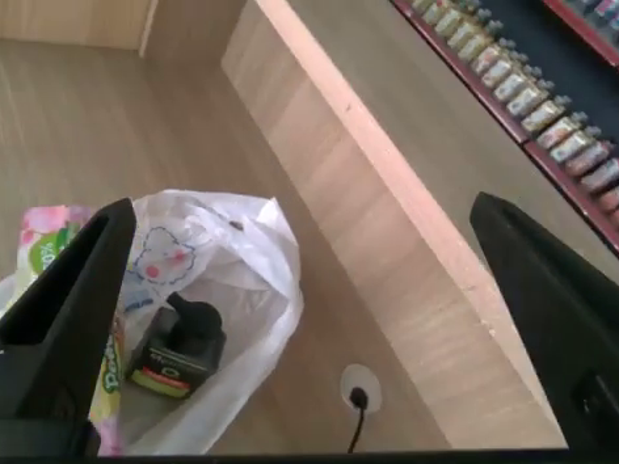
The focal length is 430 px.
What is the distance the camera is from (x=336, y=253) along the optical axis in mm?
590

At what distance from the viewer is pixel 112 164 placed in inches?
19.45

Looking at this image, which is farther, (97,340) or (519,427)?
(519,427)

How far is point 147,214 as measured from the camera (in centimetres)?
43.4

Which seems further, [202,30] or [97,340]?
[202,30]

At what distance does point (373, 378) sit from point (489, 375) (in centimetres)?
12.7

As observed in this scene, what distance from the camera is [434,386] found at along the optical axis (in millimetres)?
552

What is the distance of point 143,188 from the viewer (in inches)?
19.51

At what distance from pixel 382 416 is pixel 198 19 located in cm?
60.7

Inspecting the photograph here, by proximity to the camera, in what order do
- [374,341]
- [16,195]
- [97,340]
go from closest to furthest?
[97,340], [16,195], [374,341]

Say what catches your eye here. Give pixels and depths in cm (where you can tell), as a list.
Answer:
- bag [230, 260]: 47.1 cm
- packet [46, 253]
- bottle [177, 345]: 31.5 cm

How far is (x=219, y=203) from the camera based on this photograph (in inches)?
17.60

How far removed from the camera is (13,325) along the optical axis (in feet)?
0.24

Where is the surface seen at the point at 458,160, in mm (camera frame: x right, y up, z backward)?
(108, 53, -324)

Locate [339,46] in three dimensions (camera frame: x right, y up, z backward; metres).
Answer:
(0.023, 0.147, -0.340)

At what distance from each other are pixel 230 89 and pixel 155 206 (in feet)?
0.99

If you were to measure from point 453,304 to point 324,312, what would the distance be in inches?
5.82

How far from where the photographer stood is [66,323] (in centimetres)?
7.5
